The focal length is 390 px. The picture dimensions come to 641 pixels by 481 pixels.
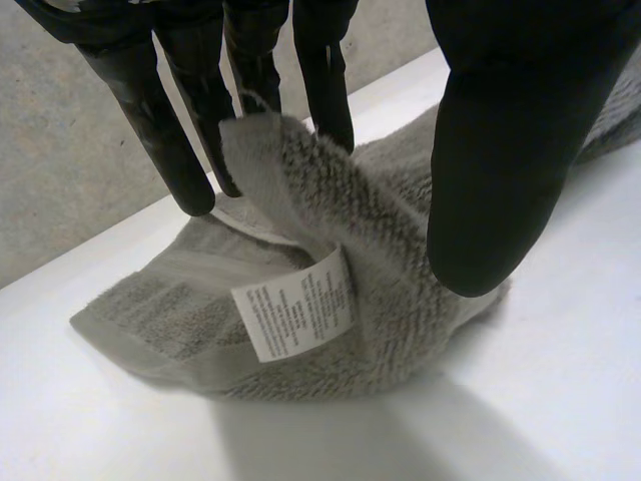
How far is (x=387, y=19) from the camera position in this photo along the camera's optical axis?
72.0 cm

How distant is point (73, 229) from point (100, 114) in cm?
17.5

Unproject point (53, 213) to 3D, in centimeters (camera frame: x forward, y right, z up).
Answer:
(56.8, -39.0, 4.4)

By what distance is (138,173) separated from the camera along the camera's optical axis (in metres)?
0.605

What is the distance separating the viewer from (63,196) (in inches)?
22.36

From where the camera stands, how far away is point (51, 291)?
0.486 meters

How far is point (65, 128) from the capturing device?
545 mm

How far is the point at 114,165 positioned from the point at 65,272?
0.560ft

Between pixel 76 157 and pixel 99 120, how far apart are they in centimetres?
6.3

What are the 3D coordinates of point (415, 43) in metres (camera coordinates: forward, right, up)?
(0.760, 0.182, 0.390)

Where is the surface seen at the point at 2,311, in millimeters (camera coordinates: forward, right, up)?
(487, -399, -84)

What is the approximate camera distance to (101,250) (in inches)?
21.44

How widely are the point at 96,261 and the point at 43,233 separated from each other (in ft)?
0.405

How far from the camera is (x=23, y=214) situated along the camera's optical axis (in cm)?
55.1

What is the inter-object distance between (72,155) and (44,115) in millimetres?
60

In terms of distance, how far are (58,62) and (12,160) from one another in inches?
5.78

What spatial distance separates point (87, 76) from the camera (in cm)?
54.0

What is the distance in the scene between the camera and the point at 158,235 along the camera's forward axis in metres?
0.515
